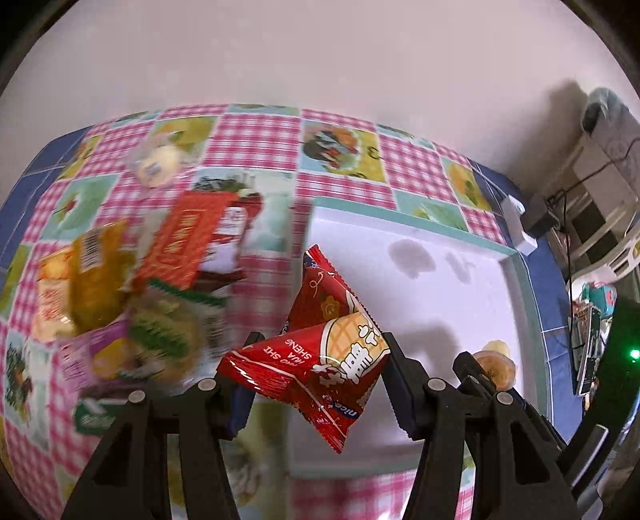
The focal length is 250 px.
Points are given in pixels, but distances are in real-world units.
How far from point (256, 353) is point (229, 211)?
Roughly 0.158 metres
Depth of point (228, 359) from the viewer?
Roughly 0.075 metres
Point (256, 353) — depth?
Roughly 0.076 metres
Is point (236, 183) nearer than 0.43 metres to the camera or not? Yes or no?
Yes
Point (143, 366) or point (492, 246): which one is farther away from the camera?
Point (492, 246)
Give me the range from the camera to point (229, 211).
Roughly 0.199 metres
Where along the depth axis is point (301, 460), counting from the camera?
Roughly 0.139 metres
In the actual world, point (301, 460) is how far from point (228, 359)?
Roughly 0.125 metres
